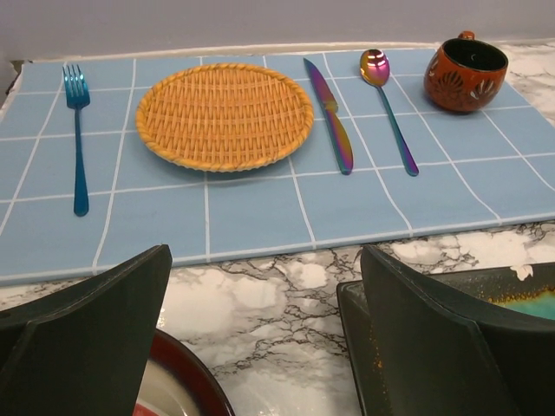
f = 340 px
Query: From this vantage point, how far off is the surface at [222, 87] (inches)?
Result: ~15.2 inches
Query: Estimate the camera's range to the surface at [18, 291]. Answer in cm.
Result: ~24.1 centimeters
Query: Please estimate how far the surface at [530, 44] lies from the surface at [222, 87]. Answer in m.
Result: ~0.492 meters
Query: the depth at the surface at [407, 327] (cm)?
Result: ~9.8 centimeters
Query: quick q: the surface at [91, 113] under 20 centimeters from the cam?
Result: No
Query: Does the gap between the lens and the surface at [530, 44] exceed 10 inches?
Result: Yes
